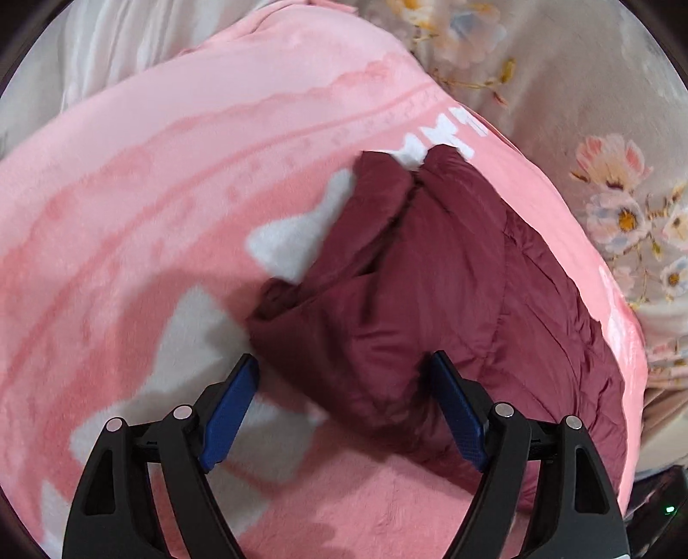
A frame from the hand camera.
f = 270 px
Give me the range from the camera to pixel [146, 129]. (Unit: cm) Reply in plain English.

In camera coordinates, pixel [146, 129] has a depth of 15.2 centimeters.

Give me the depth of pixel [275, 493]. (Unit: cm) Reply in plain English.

The z-distance from the camera to pixel [275, 493] is 8.5 centimeters.

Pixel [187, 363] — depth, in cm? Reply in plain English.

The camera sees pixel [187, 363] at a depth of 10.7 centimeters.

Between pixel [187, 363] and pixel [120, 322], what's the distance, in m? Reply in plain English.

The 3D distance between pixel [187, 363] and pixel [120, 322] comes to 0.046 meters.

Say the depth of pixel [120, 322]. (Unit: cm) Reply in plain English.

Measured from the camera, pixel [120, 322] is 10.0 centimeters away.

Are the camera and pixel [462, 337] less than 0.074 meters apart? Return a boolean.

False

